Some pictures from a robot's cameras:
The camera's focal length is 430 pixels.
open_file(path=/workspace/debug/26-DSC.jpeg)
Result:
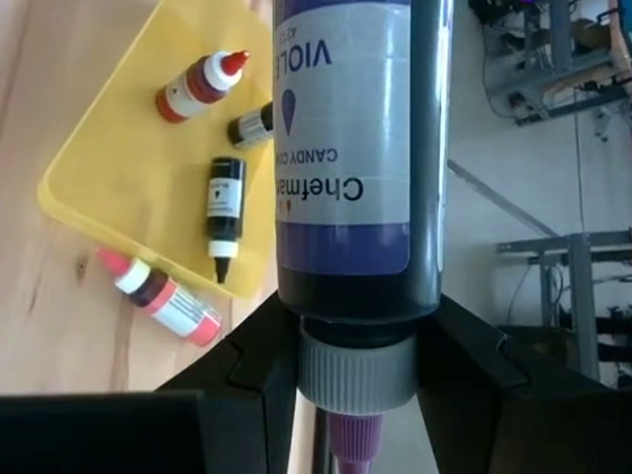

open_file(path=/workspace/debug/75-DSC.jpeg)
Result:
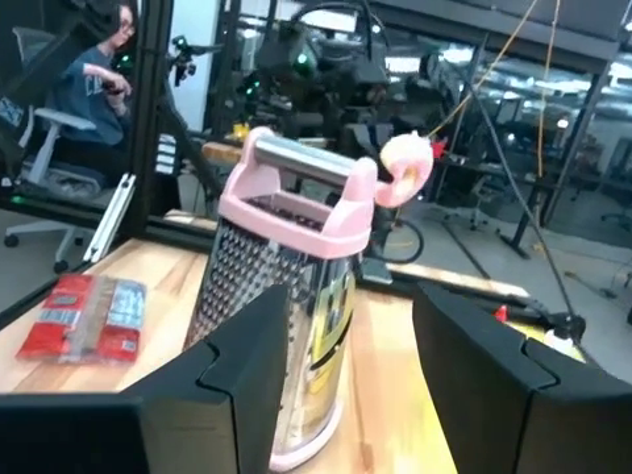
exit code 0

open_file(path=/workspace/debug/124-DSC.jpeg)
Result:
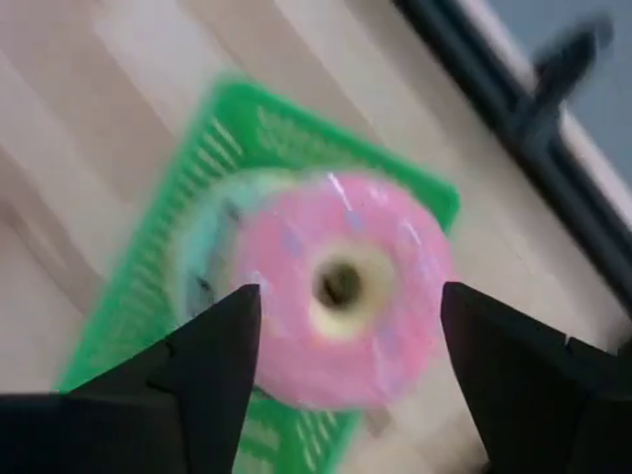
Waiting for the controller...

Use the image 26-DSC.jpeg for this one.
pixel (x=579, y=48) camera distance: 9.5 ft.
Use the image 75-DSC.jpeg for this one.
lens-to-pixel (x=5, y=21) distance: 8.9 ft.
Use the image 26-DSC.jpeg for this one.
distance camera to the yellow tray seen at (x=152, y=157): 1.3 ft.
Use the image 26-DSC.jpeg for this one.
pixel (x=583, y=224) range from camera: 13.9 ft.
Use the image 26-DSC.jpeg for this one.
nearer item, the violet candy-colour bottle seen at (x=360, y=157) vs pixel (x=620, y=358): The violet candy-colour bottle seen at (x=360, y=157).
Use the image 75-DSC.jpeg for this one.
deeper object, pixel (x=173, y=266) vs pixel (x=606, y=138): Pixel (x=606, y=138).
